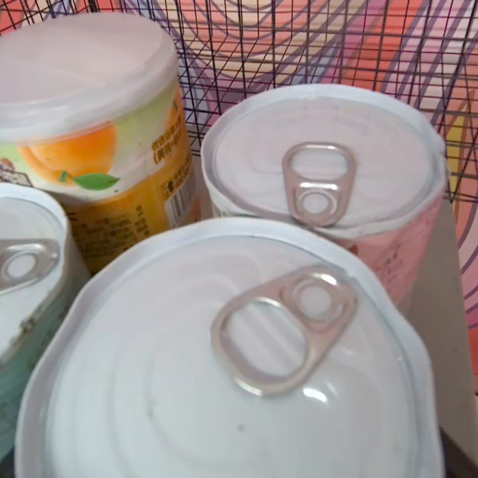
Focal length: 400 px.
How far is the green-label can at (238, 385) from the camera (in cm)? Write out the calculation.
Real span ≈ 7.5 cm
Endpoints: (29, 385), (433, 385)
Span in the image = 433 − 29 = 404 px
Depth = focal length × real span ÷ span in the image = 400 × 7.5 ÷ 404 = 7.4 cm
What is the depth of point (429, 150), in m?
0.123
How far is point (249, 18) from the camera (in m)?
0.357
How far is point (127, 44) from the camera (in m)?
0.138
